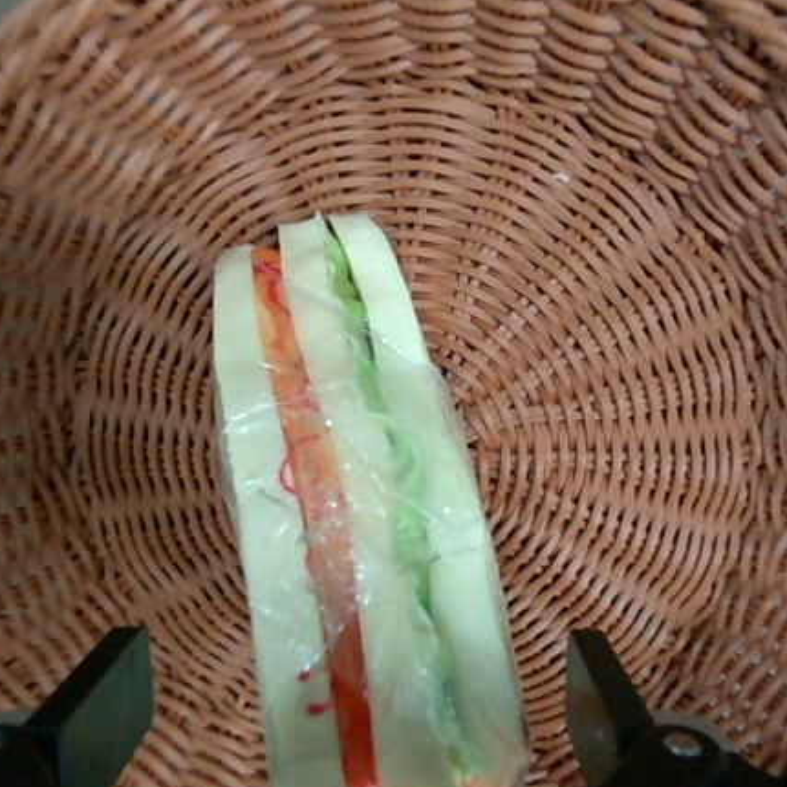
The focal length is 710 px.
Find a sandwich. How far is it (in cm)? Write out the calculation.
Pixel: (357, 549)
Edges: (240, 553), (484, 516)
Apparent span = √((484 − 240)² + (553 − 516)²) = 247 px
True span ≈ 4.9 cm
Distance from the camera = focal length × true span ÷ apparent span = 710 × 4.9 ÷ 247 = 14.1 cm
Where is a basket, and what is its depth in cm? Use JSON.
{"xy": [705, 330], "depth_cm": 21.2}
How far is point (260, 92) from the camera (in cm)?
20.6
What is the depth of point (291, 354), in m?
0.165
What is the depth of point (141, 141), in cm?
20.0
